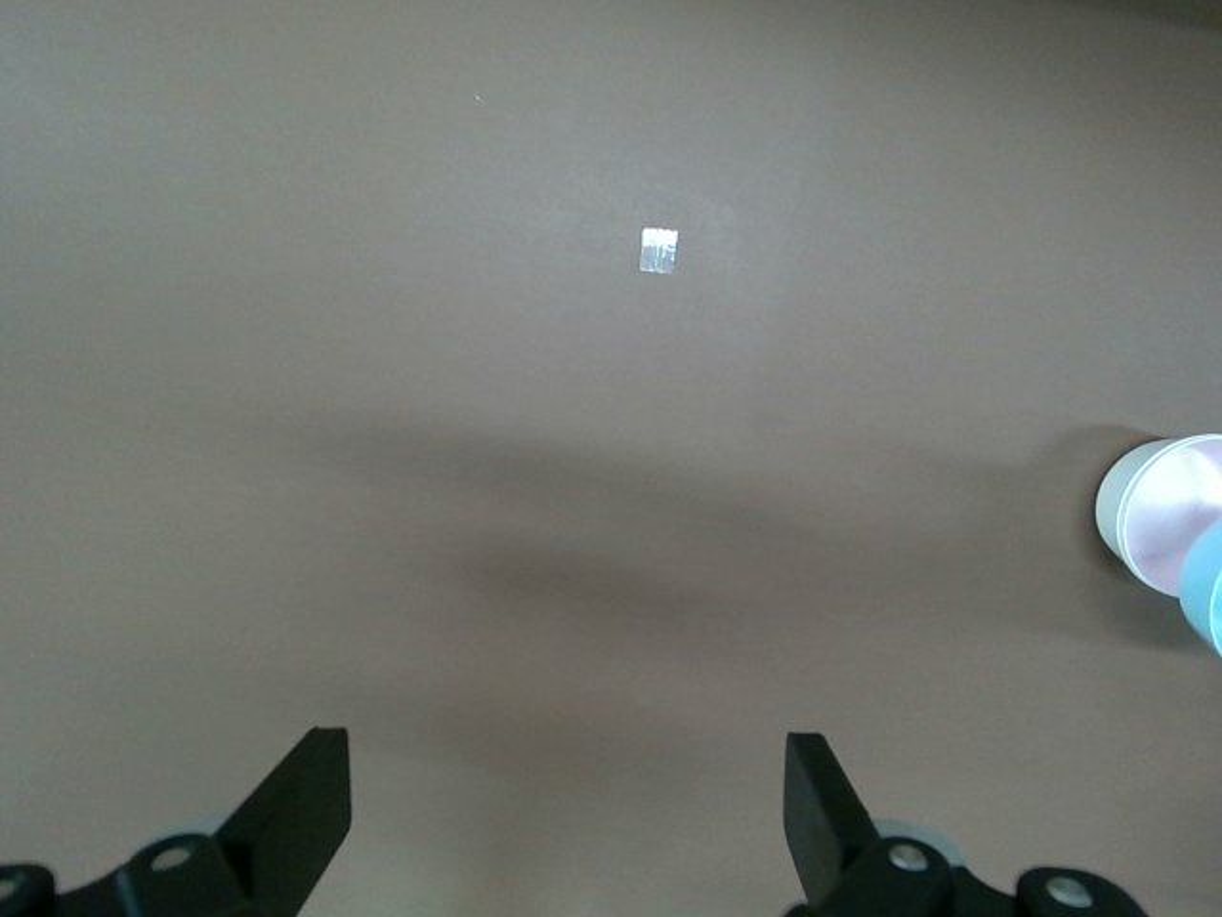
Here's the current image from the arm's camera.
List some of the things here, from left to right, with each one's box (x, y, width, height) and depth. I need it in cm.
- small silver square: [640, 227, 38, 48], 53.2 cm
- white cup: [1096, 434, 126, 162], 52.3 cm

